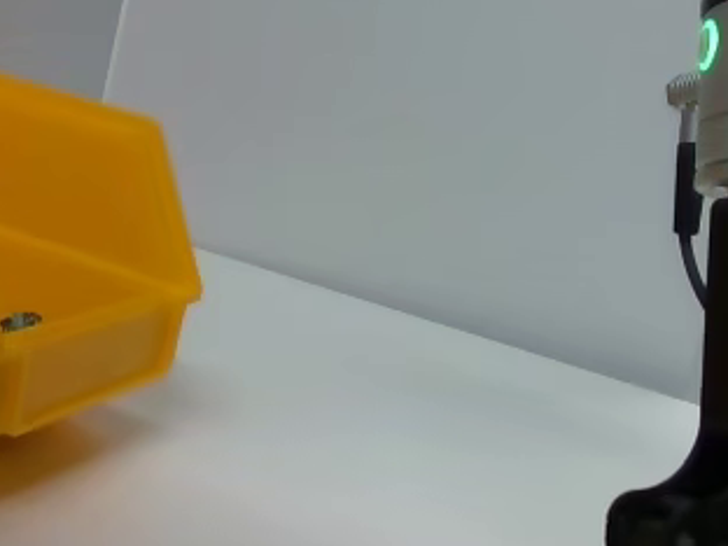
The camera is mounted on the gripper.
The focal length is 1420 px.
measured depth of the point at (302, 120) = 88.0 cm.
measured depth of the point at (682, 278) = 84.1 cm.
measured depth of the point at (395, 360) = 76.5 cm.
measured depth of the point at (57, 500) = 48.4 cm.
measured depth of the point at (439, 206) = 86.9 cm.
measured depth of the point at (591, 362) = 86.1 cm.
